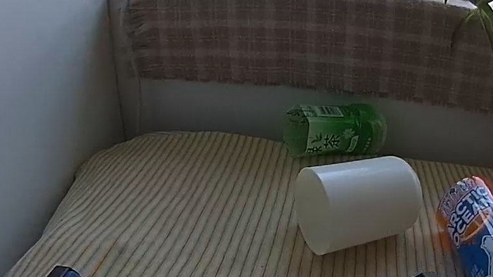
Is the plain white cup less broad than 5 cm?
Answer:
nope
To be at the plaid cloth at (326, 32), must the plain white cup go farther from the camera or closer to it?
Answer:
farther
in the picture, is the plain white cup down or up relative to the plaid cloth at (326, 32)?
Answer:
down
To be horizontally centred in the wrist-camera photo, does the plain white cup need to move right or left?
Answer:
left
